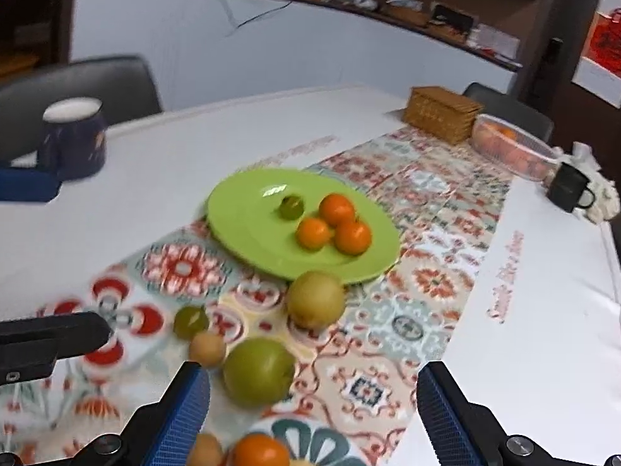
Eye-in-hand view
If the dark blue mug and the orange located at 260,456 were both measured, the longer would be the dark blue mug.
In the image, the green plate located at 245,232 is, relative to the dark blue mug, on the right.
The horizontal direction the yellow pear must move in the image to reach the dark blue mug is left.
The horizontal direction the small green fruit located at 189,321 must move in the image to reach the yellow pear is right.
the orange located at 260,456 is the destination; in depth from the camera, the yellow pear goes closer
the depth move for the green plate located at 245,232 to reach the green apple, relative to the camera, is closer
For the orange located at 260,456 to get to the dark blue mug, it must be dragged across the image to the left.
